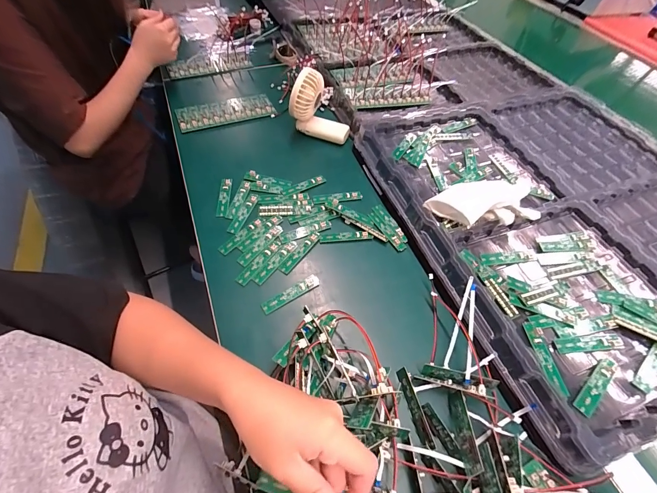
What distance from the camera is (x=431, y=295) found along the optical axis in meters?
0.434

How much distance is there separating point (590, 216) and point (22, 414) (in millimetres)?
680

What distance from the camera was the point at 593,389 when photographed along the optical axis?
0.353 metres

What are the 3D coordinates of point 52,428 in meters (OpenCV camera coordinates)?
(-0.171, 0.112, 0.194)

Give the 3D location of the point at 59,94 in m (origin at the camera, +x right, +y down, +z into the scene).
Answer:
(-0.473, -0.268, 0.553)

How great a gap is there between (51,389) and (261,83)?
2.353 feet

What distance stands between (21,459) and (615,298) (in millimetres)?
610

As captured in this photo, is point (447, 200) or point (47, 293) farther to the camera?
point (447, 200)

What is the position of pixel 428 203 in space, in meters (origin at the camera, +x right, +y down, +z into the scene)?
(0.153, -0.066, 0.479)

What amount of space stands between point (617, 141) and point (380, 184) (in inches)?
20.36

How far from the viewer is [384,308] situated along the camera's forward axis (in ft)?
1.433

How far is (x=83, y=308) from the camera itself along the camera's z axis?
0.276 metres

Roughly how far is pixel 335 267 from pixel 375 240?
80mm

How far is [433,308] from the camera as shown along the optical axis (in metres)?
0.430

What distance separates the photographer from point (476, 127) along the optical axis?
24.83 inches

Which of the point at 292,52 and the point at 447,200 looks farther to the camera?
the point at 292,52

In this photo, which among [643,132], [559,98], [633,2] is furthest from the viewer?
[633,2]

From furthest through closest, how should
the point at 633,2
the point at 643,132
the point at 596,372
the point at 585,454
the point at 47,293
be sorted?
the point at 633,2 > the point at 643,132 > the point at 596,372 > the point at 585,454 > the point at 47,293

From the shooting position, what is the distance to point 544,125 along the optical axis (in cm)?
66.5

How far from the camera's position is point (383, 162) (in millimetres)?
528

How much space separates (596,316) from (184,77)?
894 mm

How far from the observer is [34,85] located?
1.762 feet

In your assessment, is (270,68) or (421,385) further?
(270,68)
